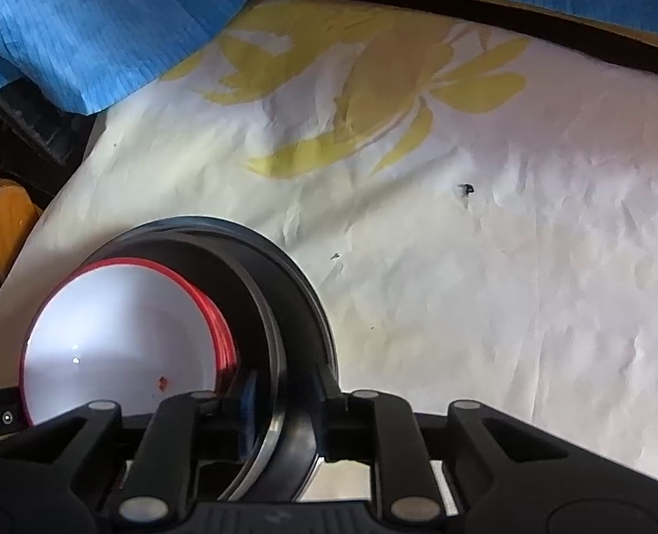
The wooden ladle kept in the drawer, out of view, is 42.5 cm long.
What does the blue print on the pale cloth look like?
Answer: It's yellow, not blue; a flower.
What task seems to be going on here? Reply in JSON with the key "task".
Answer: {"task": "stacking or handling nested bowls and pans"}
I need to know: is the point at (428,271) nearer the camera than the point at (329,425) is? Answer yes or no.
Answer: no
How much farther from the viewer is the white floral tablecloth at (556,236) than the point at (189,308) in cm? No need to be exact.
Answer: 6 centimeters
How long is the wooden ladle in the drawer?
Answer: 42.5 cm
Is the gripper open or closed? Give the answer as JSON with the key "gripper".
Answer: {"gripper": "open"}
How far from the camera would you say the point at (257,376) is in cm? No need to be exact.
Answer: 13 centimeters
